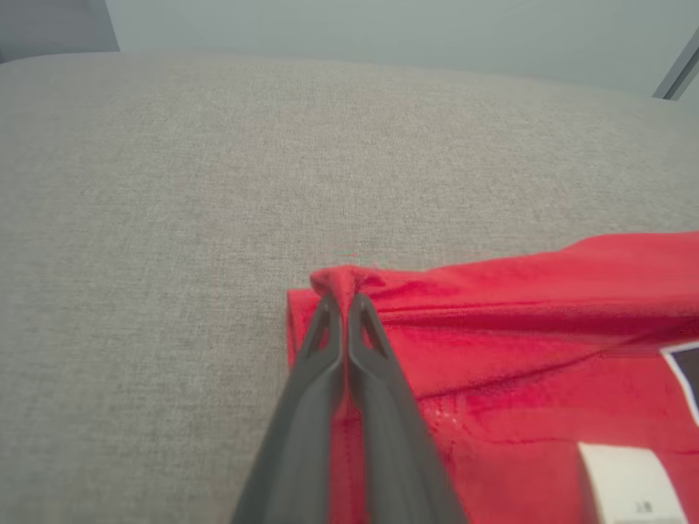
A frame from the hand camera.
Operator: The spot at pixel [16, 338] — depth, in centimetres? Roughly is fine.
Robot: 12 cm.
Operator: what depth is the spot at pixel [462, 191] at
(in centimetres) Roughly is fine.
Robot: 19 cm.
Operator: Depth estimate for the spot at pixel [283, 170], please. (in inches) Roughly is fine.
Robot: 7 in.
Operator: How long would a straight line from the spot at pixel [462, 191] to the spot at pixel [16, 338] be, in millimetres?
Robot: 202 mm.
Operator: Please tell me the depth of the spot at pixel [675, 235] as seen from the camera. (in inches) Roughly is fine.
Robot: 7 in.
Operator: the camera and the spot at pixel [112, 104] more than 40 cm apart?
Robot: No.
